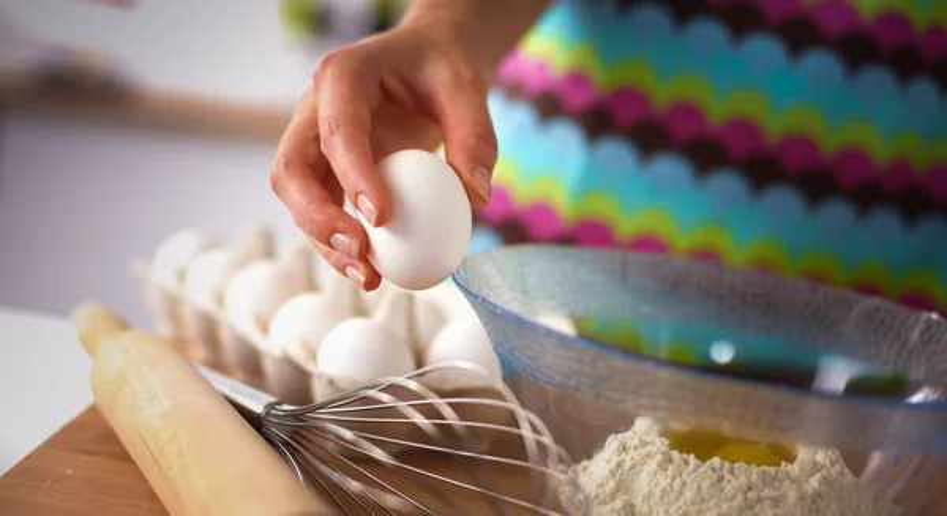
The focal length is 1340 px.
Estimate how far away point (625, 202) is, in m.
0.840
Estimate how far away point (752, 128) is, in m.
0.820
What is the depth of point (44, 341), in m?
0.729
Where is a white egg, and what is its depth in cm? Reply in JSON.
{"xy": [420, 221], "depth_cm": 54.0}
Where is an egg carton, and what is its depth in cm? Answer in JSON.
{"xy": [299, 317], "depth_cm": 63.9}
